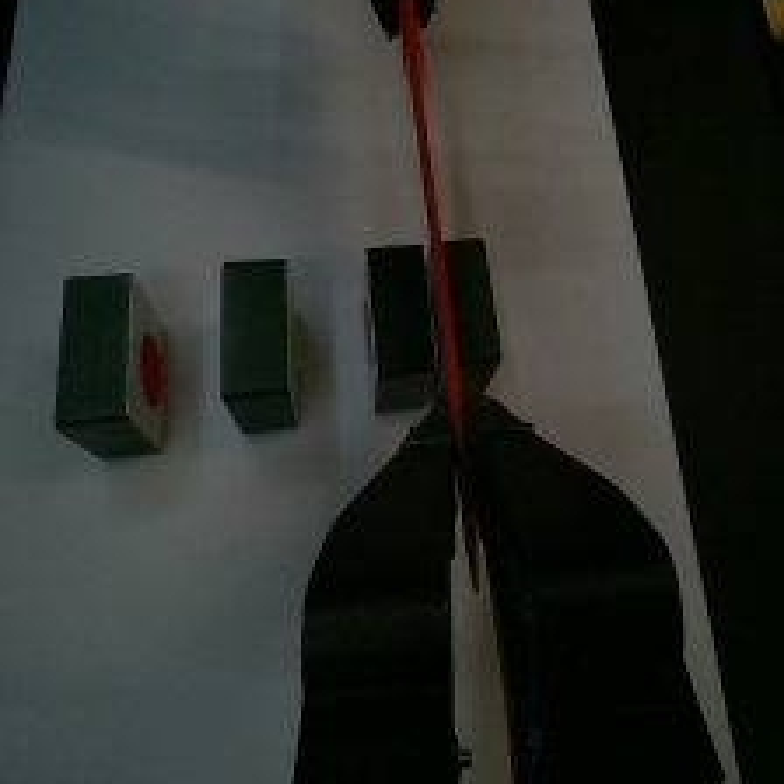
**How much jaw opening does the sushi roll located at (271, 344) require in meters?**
About 0.019m

